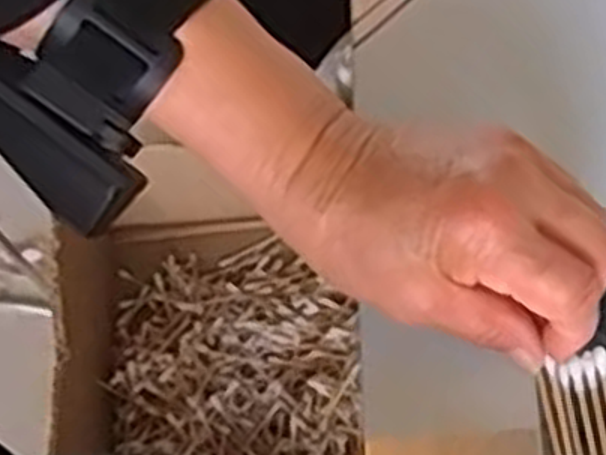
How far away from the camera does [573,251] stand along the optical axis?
1.120 feet

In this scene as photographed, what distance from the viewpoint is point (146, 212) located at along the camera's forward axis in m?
0.894

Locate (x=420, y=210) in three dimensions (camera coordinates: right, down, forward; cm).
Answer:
(3.8, -0.5, 33.6)

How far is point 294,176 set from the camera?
356 millimetres

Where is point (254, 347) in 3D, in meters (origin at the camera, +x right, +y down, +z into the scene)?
(-0.036, 0.095, 0.841)

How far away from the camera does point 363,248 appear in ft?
1.139

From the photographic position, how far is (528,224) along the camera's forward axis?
0.332m

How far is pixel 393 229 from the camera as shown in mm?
340

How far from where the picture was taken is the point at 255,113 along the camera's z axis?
1.177 ft

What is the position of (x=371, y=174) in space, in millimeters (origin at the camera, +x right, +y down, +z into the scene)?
(23, -17, 350)

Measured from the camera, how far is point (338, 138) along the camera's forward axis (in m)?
0.366

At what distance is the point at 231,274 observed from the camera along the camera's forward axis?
88.9cm
